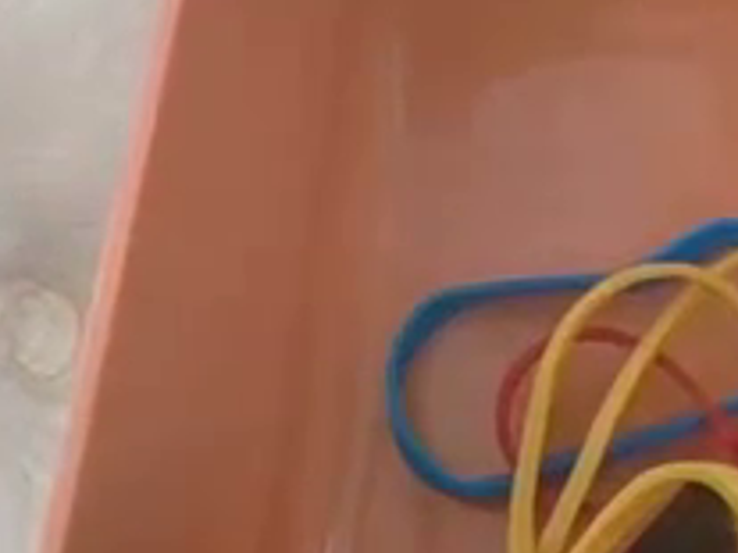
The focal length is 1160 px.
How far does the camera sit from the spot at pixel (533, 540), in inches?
6.6
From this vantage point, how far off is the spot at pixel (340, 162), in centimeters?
20.1
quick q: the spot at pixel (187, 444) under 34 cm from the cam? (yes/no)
Yes
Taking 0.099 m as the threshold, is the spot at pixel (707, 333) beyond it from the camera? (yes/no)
Yes
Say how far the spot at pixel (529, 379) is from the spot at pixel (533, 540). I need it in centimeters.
2.5
